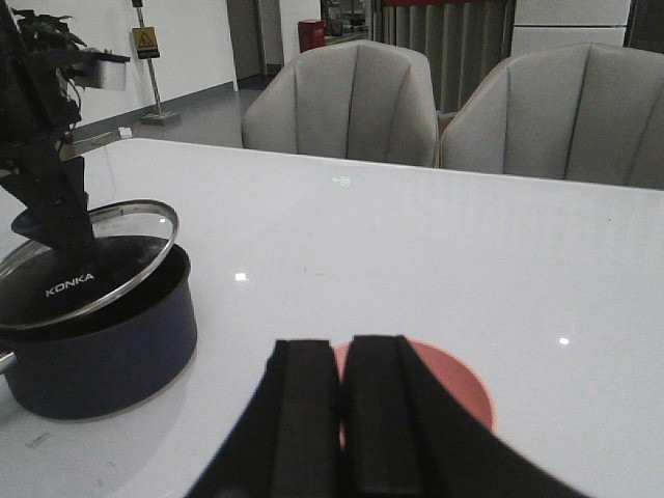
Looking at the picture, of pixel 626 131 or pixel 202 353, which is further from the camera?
pixel 626 131

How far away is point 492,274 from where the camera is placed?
1.920ft

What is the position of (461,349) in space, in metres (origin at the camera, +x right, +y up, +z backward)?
(0.122, -0.103, -0.472)

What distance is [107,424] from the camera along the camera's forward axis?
0.410 metres

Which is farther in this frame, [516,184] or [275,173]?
[275,173]

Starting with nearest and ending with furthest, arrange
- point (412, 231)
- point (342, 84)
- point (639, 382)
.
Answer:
point (639, 382) < point (412, 231) < point (342, 84)

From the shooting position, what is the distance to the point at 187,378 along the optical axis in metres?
0.451

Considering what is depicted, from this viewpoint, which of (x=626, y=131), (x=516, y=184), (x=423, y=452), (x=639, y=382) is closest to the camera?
(x=423, y=452)

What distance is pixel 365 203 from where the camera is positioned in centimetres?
78.6

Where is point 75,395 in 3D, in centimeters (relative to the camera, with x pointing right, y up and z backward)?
(-19.7, -12.3, -40.0)

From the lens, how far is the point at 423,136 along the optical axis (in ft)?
3.574

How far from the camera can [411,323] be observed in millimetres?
511

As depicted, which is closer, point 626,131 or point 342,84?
point 626,131

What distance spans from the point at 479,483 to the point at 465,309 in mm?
477

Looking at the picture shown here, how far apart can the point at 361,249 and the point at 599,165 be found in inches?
25.46

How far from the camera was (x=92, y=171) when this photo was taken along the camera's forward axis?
3.206 ft

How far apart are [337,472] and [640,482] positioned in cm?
36.3

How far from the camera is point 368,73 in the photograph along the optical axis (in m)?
1.218

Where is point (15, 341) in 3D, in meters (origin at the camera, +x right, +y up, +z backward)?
(-0.232, -0.077, -0.381)

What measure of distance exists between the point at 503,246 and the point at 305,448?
609 millimetres

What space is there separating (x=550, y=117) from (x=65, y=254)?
3.189 feet

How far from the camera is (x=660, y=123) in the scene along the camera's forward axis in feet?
3.071

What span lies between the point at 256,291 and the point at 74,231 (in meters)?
0.221
